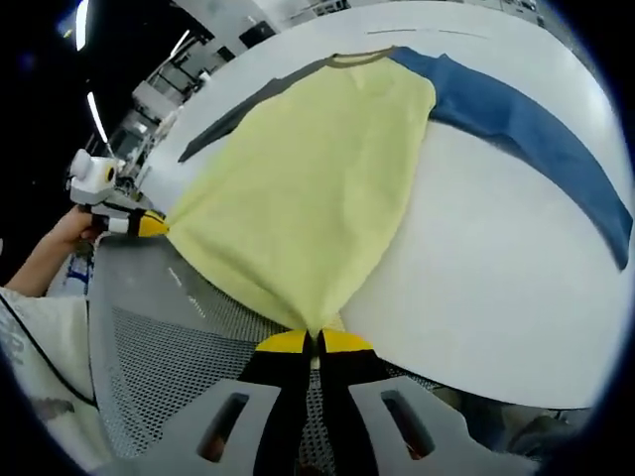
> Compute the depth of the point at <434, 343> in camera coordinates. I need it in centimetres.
Looks like 10.8 cm.
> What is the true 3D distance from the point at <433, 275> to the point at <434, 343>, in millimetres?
I get 47 mm.
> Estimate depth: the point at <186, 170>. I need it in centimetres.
Roughly 42.6 cm.
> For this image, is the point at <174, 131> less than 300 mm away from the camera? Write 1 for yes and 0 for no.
0
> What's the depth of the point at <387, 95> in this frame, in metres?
Maybe 0.188 m.
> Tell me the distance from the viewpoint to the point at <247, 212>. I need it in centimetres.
Roughly 20.9 cm.
